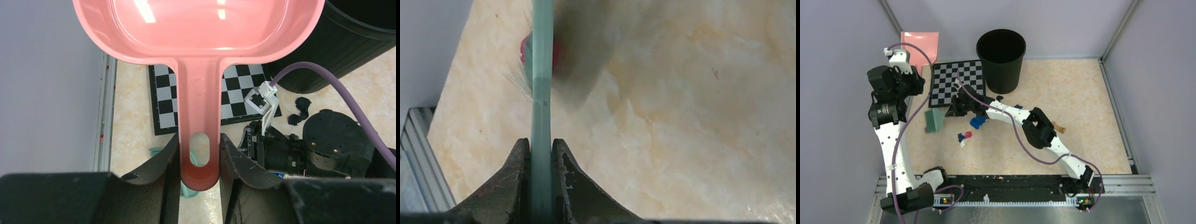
Q: Is it the case that the surface at (579,89) is closer to the camera than the surface at (436,141)?
A: Yes
Q: So how far away from us is the surface at (615,113) in this picture? (Unit: cm)
A: 23.6 cm
Q: Could you estimate how much farther the surface at (481,53) is from the camera than the surface at (785,14)? (Unit: cm)
A: 17.3 cm
Q: Depth to the surface at (595,155), please. (Unit: cm)
A: 25.1 cm
Q: What's the length of the vector from the surface at (785,14) to the surface at (615,113)? (Unit: cm)
A: 11.1 cm
Q: Depth reading at the surface at (732,209)? (Unit: cm)
A: 19.2 cm
